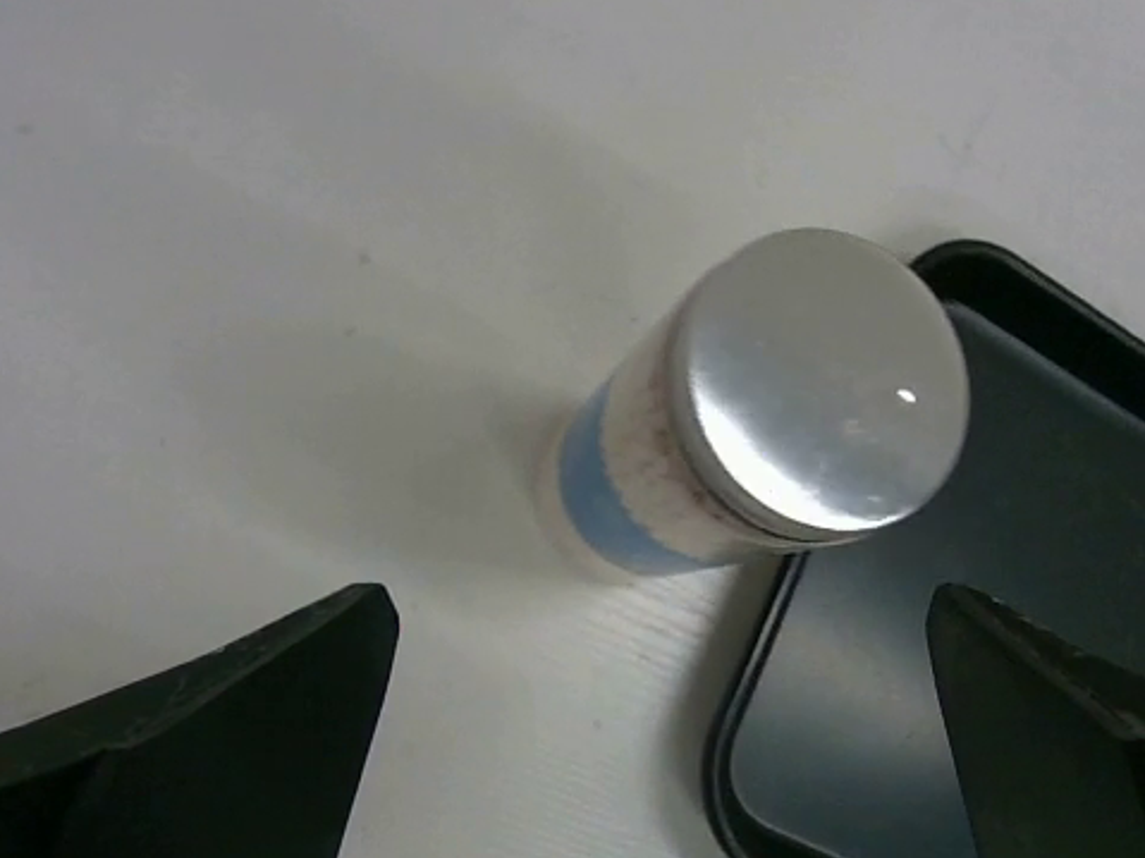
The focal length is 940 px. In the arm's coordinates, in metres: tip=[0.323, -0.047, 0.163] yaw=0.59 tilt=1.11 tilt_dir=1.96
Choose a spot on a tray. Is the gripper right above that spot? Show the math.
Tray: pixel (1117, 503)
Spot straight below the gripper: (499, 644)
Error right in the picture ≈ 0.244 m
Error up in the picture ≈ 0.057 m
Picture right, in the arm's axes = (cos(yaw), sin(yaw)) = (cos(0.59), sin(0.59)) = (0.831, 0.556)
Picture up, in the arm's axes = (-sin(yaw), cos(yaw)) = (-0.556, 0.831)
Move = error right × picture right + error up × picture up = 0.244 × (0.831, 0.556) + 0.057 × (-0.556, 0.831) = (0.171, 0.183) m
Target = tip + move = (0.323, -0.047) + (0.171, 0.183) = (0.494, 0.136) m
Length of the move = √(0.171² + 0.183²) = 0.250 m
Lined up (within 0.02 m)? 0.250 ≥ 0.02, so no
